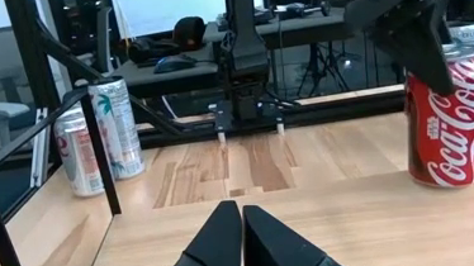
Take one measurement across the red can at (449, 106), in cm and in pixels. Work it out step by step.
True span ≈ 12.9 cm
Opposite edges: (449, 44), (449, 186)
Span in the image = 186 − 44 = 142 px
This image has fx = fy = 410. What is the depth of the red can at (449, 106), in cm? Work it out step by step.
Distance from the camera = focal length × true span / span in the image = 410 × 12.9 / 142 = 37.2 cm
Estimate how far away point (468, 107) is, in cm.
34.8
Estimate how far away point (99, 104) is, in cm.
59.6
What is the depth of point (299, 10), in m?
1.301
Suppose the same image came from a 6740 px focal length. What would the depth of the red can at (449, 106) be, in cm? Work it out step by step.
Distance from the camera = focal length × true span / span in the image = 6740 × 12.9 / 142 = 612.3 cm
